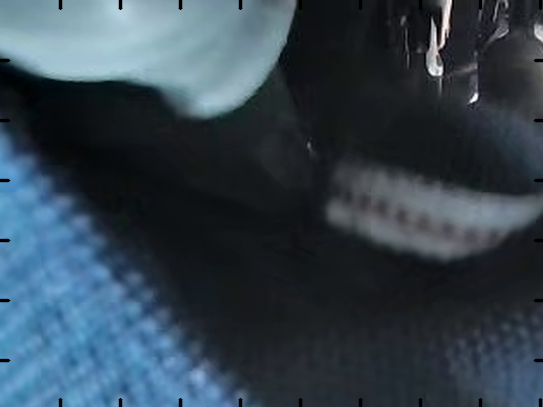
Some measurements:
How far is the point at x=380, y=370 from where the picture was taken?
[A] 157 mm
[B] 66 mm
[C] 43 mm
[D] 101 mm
B
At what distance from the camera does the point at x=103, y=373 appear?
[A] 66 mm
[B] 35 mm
A
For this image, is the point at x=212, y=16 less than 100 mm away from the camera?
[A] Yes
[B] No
A
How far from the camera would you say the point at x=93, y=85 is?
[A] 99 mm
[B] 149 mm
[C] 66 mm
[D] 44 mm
C
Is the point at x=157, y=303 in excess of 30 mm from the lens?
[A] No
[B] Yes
B
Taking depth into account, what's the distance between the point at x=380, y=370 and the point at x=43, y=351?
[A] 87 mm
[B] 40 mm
B
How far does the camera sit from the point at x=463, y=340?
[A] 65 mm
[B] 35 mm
A
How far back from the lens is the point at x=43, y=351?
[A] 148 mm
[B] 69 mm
B
